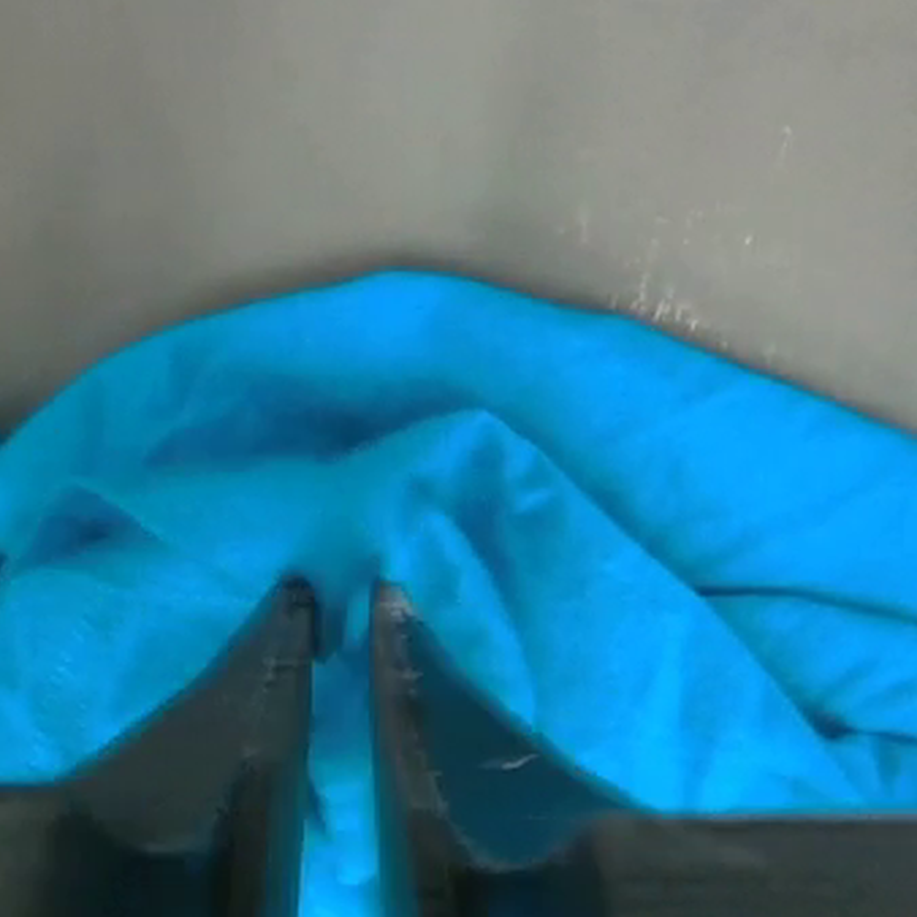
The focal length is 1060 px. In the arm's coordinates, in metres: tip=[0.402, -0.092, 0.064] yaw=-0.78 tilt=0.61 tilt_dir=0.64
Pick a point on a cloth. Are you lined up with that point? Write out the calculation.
Cloth: pixel (752, 600)
Spot straight below the gripper: (332, 597)
Gap right in the picture ~ 0.071 m
Gap up in the picture ~ -0.010 m
Picture right, in the arm's axes = (cos(yaw), sin(yaw)) = (cos(-0.78), sin(-0.78)) = (0.711, -0.703)
Picture up, in the arm's axes = (-sin(yaw), cos(yaw)) = (0.703, 0.711)
Move = gap right * picture right + gap up * picture up = 0.071 * (0.711, -0.703) + (-0.010) * (0.703, 0.711) = (0.043, -0.057) m
New position = tip + move = (0.402, -0.092) + (0.043, -0.057) = (0.445, -0.149) m
Distance to move = sqrt(0.043**2 + (-0.057)**2) = 0.071 m
Lined up (within 0.02 m)? 0.071 >= 0.02, so no
